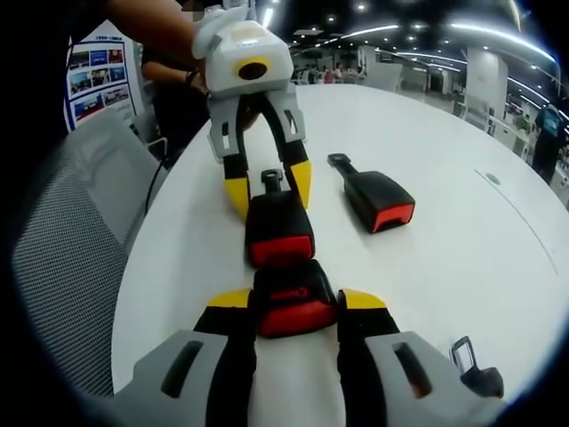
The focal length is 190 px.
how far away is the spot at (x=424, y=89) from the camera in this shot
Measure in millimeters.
3407 millimetres
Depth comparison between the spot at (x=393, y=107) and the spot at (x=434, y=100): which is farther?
the spot at (x=434, y=100)
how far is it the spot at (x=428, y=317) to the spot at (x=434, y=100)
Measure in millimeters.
5586 millimetres
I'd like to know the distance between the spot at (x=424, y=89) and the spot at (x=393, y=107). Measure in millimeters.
5327 millimetres
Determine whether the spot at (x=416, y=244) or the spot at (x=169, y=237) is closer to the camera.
the spot at (x=416, y=244)
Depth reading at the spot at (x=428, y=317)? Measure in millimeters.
92 millimetres
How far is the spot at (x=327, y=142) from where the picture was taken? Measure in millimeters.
313 millimetres
